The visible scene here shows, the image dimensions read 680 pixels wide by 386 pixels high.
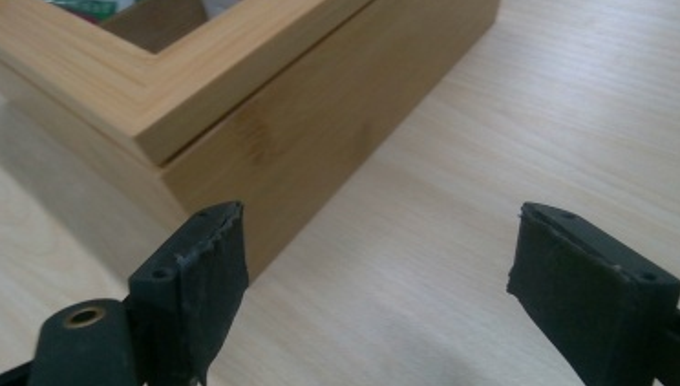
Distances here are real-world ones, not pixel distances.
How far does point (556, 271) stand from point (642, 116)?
167 millimetres

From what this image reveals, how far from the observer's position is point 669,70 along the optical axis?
0.21 m

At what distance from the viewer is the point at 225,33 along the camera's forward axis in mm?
115

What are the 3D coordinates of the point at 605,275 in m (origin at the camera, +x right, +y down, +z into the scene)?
(0.046, 0.014, 0.067)

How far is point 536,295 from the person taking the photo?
0.09 m

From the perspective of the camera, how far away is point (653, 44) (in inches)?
8.99

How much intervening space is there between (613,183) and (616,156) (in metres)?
0.02

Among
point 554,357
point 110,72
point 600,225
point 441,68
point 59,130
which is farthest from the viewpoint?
point 441,68

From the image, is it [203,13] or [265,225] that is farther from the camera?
[203,13]

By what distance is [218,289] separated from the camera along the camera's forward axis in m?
0.08

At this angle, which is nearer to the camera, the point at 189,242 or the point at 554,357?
the point at 189,242

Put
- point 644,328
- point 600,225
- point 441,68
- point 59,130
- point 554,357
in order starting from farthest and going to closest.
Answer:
point 441,68
point 59,130
point 600,225
point 554,357
point 644,328

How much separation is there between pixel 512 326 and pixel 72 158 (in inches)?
9.26

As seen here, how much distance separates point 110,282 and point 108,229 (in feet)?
0.10

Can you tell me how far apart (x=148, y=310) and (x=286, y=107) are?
8.3 cm

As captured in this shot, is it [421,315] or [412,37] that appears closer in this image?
[421,315]

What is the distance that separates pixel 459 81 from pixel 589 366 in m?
0.18

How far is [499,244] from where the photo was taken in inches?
6.43

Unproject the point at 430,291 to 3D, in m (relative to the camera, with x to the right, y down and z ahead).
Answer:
(0.035, 0.039, 0.154)

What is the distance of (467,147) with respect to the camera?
196 mm

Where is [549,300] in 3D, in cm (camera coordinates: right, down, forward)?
(4.4, 2.3, 8.2)

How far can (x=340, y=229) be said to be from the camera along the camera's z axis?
17.4cm

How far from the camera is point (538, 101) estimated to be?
8.26 inches
